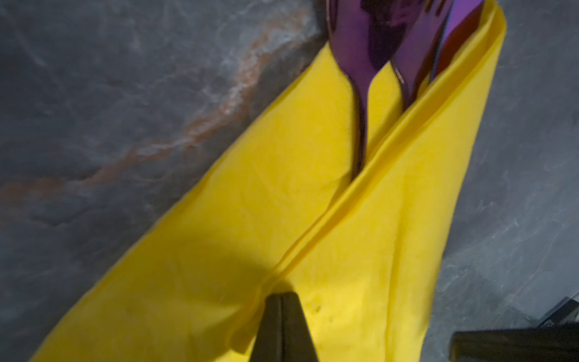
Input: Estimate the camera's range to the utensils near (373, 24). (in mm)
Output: 75
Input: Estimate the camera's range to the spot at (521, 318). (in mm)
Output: 265
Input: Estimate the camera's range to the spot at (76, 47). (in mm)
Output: 50
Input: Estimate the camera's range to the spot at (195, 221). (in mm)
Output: 70
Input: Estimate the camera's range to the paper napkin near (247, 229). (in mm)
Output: 78
